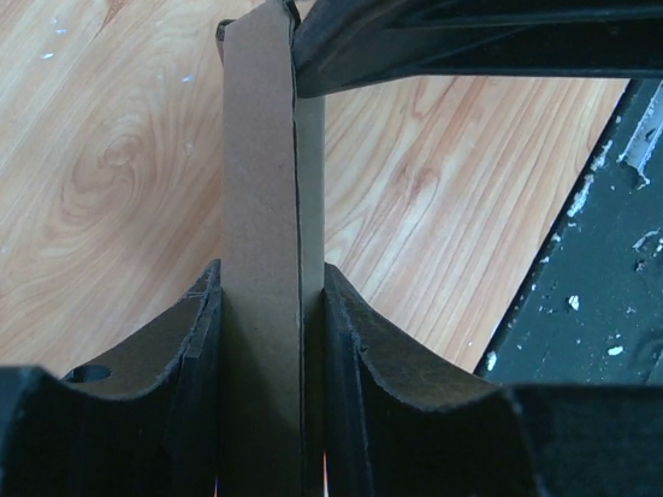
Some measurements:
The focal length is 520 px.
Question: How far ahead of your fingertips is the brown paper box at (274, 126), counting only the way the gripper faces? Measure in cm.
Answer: 0.6 centimetres.

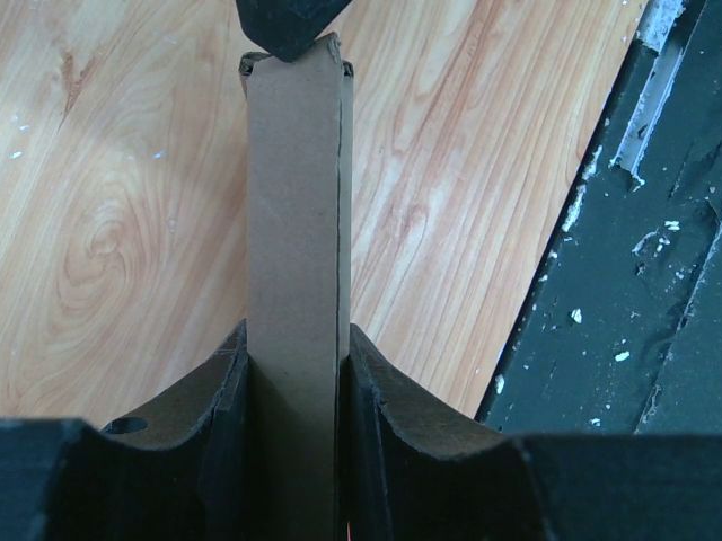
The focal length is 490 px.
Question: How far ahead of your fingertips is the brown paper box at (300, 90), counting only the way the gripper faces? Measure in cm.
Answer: 1.4 centimetres.

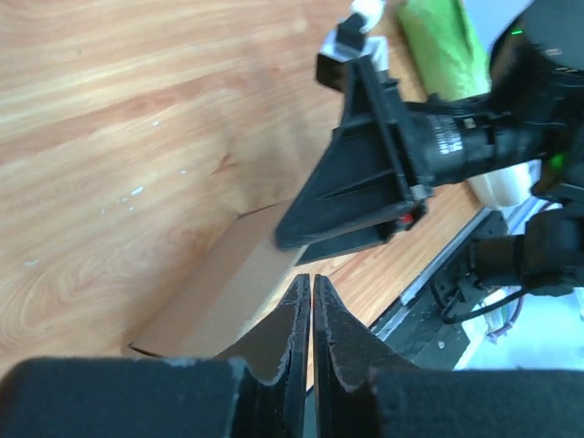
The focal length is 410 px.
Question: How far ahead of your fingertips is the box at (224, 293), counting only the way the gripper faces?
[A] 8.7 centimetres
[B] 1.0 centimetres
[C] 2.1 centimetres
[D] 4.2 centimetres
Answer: [D] 4.2 centimetres

